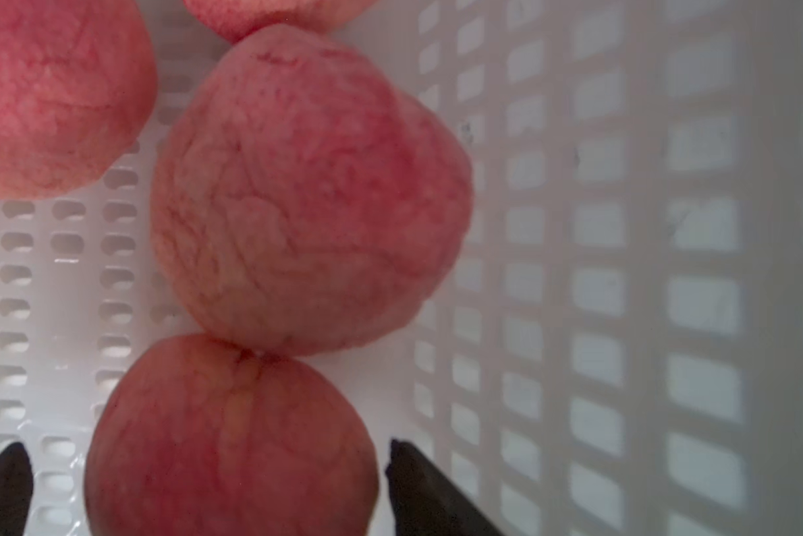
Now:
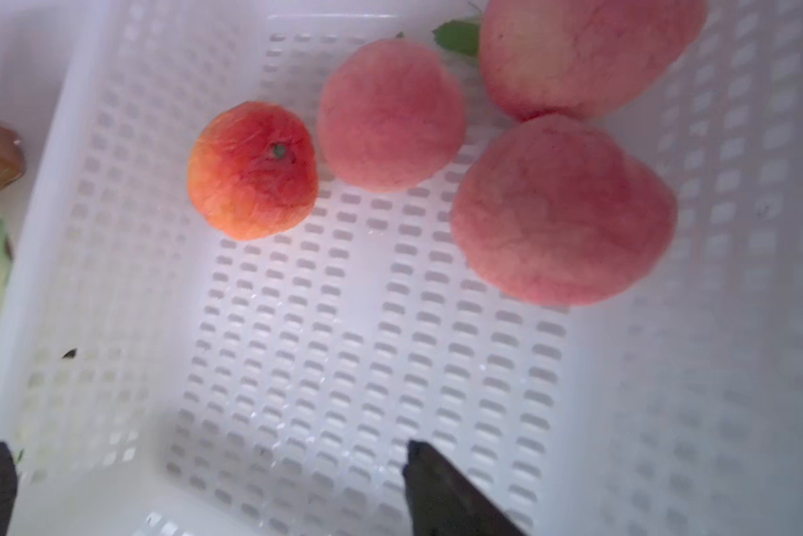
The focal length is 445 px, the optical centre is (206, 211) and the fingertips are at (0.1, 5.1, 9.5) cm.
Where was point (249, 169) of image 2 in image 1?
out of view
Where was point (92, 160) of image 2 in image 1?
out of view
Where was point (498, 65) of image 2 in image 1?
out of view
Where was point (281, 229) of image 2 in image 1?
out of view
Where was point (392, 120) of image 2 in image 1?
out of view
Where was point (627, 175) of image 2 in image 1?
[407, 136]
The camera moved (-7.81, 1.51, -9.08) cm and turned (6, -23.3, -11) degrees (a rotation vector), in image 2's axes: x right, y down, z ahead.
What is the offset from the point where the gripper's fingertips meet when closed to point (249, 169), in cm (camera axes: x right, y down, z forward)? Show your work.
In image 1: out of view, so can't triangulate
Depth ≈ 20.2 cm
Right of the camera = (x − centre x) × depth / focal length = (249 − 206) × 20.2 / 445 = 2.0 cm
Down from the camera = (y − centre y) × depth / focal length = (169 − 211) × 20.2 / 445 = -1.9 cm
Offset = (right, down, depth) − fingertips = (2.0, -1.9, 20.2) − (0.1, 5.1, 9.5) = (1.9, -7.0, 10.7) cm
If I closed now, would that point be between the fingertips? no
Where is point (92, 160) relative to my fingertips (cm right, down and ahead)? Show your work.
In image 1: out of view, so can't triangulate
Depth ≈ 20.5 cm
Right of the camera ≈ -5.3 cm
Down from the camera ≈ -2.2 cm
Offset = (right, down, depth) − fingertips = (-5.3, -2.2, 20.5) − (0.1, 5.1, 9.5) = (-5.4, -7.3, 11.0) cm
If I closed now, would that point be between the fingertips? no
